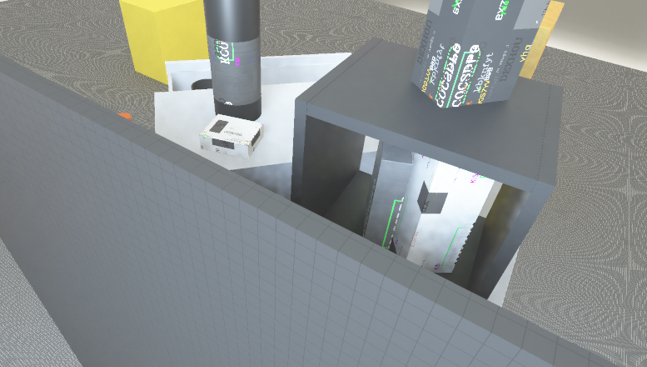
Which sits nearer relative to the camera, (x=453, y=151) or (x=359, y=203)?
(x=453, y=151)

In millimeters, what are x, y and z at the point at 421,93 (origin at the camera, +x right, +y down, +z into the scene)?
(110, -102, 448)

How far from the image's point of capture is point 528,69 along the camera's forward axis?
2005mm

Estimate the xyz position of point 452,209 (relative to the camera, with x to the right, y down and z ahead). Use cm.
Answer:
(15.3, 3.1, 47.5)

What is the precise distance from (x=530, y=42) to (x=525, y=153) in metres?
0.124

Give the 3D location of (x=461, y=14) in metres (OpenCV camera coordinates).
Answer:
(0.129, -0.157, 0.370)

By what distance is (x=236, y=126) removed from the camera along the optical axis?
2.248 feet

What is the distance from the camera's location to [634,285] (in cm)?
196.4

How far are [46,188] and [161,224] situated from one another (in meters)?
0.236

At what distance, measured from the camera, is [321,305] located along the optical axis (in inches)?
11.77

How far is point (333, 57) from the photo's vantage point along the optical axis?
3.514 feet

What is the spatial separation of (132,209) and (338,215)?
12.36 inches

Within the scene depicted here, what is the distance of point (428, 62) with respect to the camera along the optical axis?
430 mm

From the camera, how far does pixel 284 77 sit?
105.4cm

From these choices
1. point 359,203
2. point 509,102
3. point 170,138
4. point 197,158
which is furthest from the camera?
point 170,138

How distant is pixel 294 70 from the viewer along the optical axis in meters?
1.050

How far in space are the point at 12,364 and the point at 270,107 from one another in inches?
56.66

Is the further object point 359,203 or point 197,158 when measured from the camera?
point 359,203

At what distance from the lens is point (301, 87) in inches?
34.34

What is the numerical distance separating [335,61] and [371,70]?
24.78 inches

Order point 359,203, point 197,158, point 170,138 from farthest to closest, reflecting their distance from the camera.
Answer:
point 170,138, point 359,203, point 197,158

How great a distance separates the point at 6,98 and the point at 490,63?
503 millimetres
